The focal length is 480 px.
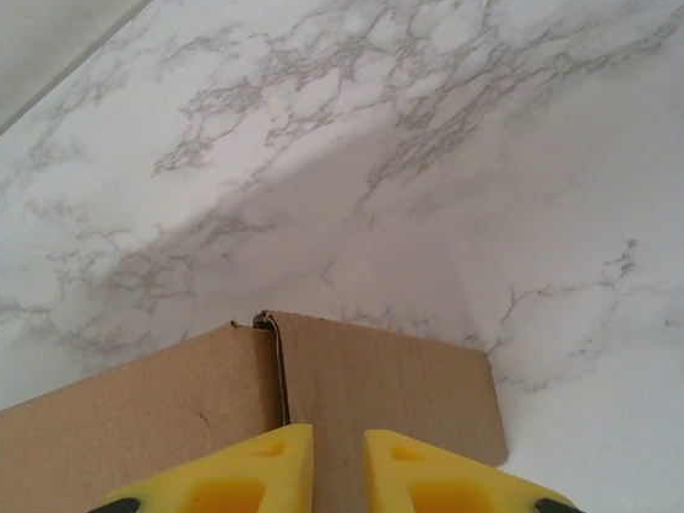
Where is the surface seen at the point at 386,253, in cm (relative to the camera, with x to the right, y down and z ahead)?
(2.5, -0.2, 26.6)

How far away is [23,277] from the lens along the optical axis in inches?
18.24

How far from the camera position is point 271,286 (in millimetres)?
304

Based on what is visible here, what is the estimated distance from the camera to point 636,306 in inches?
7.96

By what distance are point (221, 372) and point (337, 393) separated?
33mm

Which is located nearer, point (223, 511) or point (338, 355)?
point (223, 511)

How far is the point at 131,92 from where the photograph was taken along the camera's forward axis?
422 millimetres

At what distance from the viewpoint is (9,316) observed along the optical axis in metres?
0.464

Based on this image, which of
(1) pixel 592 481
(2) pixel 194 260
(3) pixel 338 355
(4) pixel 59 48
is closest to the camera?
(3) pixel 338 355

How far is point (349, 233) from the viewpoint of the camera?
281 millimetres

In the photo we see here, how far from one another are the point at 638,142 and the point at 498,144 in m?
0.061

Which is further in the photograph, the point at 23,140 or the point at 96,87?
the point at 23,140

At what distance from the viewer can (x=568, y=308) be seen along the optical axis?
0.706 ft

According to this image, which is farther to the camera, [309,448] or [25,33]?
[25,33]

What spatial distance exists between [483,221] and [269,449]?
0.189 m

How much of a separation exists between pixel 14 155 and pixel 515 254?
0.538 m

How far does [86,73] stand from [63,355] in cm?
27.2

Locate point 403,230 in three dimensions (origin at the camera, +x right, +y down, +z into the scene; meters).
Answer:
(0.034, -0.014, 0.264)

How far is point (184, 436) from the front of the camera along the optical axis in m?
0.110

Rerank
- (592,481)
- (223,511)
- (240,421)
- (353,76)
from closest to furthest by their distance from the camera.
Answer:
(223,511)
(240,421)
(592,481)
(353,76)

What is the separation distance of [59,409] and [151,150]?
301 millimetres

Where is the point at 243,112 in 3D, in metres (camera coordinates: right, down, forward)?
(-0.071, -0.103, 0.346)

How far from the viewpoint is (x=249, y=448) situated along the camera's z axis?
7.9 centimetres
